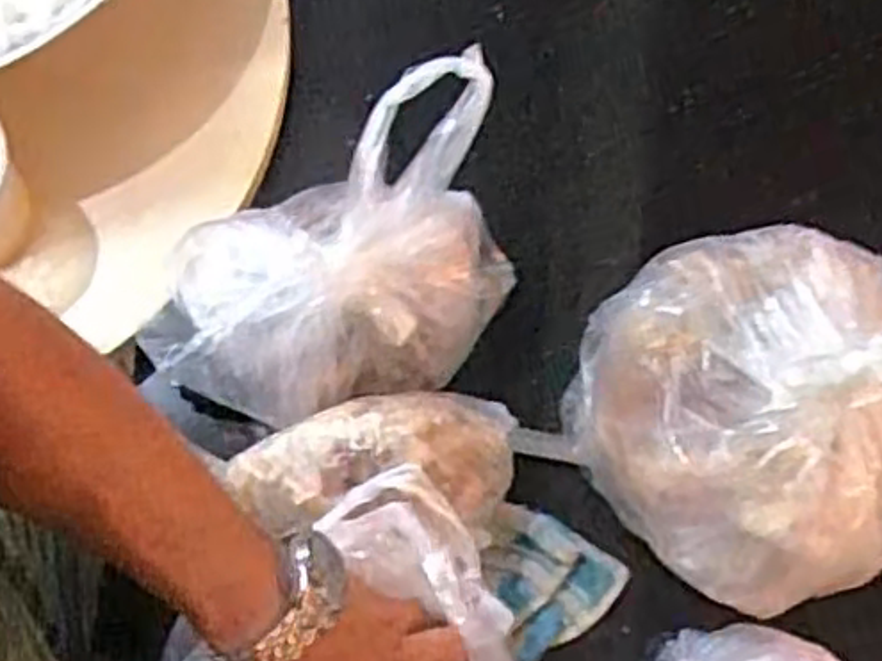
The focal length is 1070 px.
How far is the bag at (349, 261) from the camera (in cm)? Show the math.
Edge pixels: (140, 347), (493, 78)
True size ≈ 25.9 cm
Size in the image = √((493 - 140)² + (347 - 78)²) = 444 px
Depth = focal length · true size / size in the image = 1070 · 25.9 / 444 = 62.4 cm
